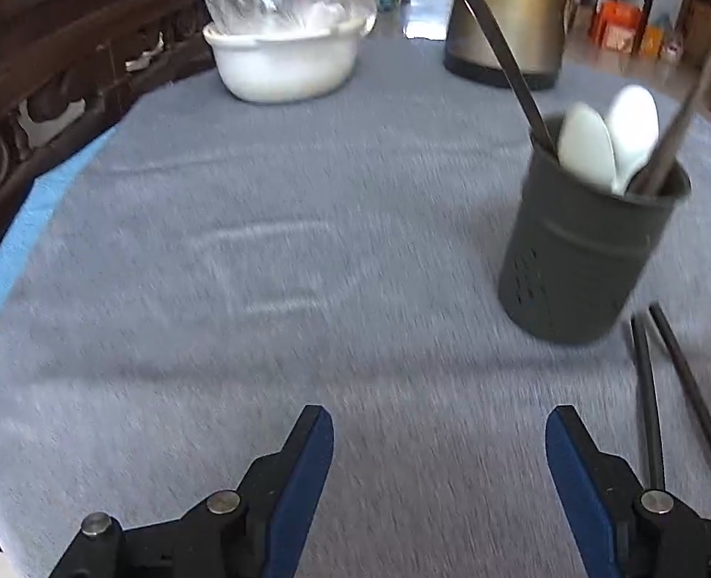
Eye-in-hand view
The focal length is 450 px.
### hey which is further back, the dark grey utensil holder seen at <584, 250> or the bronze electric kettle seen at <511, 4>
I think the bronze electric kettle.

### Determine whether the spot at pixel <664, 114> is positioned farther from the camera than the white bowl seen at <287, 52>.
Yes

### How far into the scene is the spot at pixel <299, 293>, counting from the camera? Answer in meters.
About 0.252 m.

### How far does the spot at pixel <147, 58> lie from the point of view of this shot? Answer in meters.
0.509 m.

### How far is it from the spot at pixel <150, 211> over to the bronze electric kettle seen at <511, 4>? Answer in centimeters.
Somewhere around 43.4 cm.

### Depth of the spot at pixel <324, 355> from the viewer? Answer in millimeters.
Close to 222 mm.

